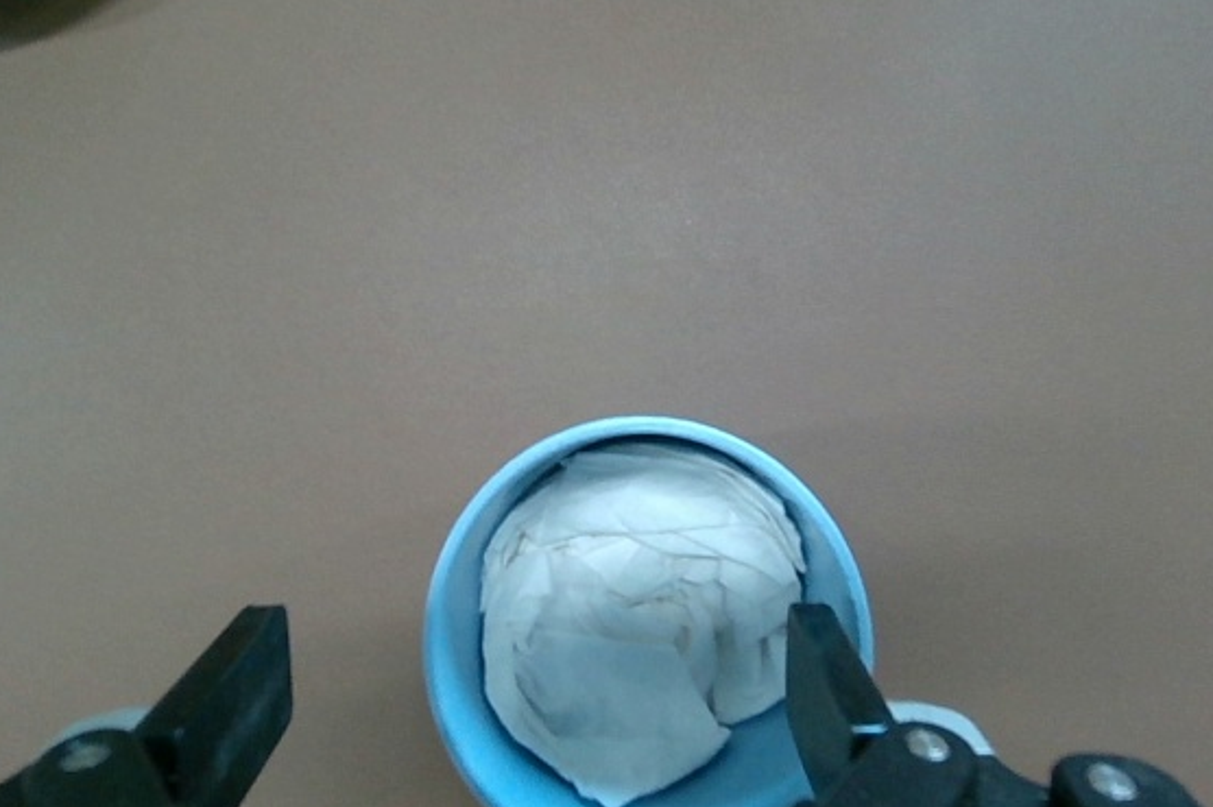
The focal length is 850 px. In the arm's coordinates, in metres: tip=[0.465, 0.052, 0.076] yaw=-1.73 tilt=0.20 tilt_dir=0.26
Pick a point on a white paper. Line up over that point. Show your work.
White paper: pixel (642, 579)
Going straight down, the gripper lands at: (541, 622)
Offset right in the picture ≈ 0.020 m
Offset up in the picture ≈ 0.007 m
Picture right, in the arm's axes = (cos(yaw), sin(yaw)) = (cos(-1.73), sin(-1.73)) = (-0.159, -0.987)
Picture up, in the arm's axes = (-sin(yaw), cos(yaw)) = (0.987, -0.159)
Move = offset right × picture right + offset up × picture up = 0.020 × (-0.159, -0.987) + 0.007 × (0.987, -0.159) = (0.004, -0.021) m
Goal = tip + move = (0.465, 0.052) + (0.004, -0.021) = (0.469, 0.031) m
Length of the move = √(0.004² + (-0.021)²) = 0.021 m
Lined up before moving (within 0.02 m)? 0.021 ≥ 0.02, so no
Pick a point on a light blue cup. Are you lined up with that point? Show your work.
Light blue cup: pixel (753, 779)
Going straight down, the gripper lands at: (541, 622)
Offset right in the picture ≈ 0.040 m
Offset up in the picture ≈ -0.030 m
Picture right, in the arm's axes = (cos(yaw), sin(yaw)) = (cos(-1.73), sin(-1.73)) = (-0.159, -0.987)
Picture up, in the arm's axes = (-sin(yaw), cos(yaw)) = (0.987, -0.159)
Move = offset right × picture right + offset up × picture up = 0.040 × (-0.159, -0.987) + (-0.030) × (0.987, -0.159) = (-0.036, -0.035) m
Goal = tip + move = (0.465, 0.052) + (-0.036, -0.035) = (0.429, 0.017) m
Length of the move = √((-0.036)² + (-0.035)²) = 0.050 m
Lined up (within 0.02 m)? 0.050 ≥ 0.02, so no
